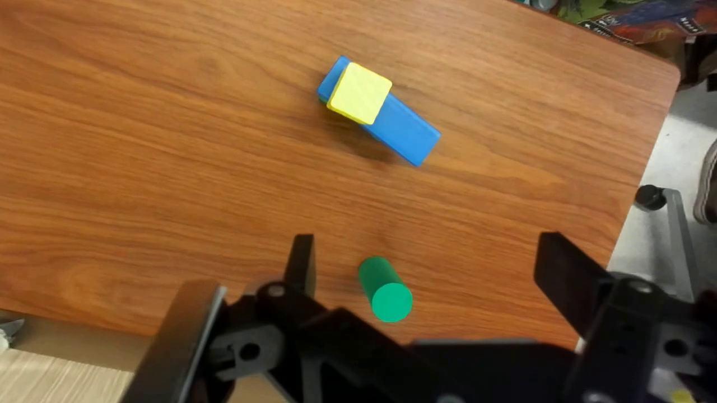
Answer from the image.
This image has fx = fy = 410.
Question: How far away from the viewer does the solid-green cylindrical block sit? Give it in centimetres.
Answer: 29.6 centimeters or so.

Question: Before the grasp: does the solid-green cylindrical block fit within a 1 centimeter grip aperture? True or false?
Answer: False.

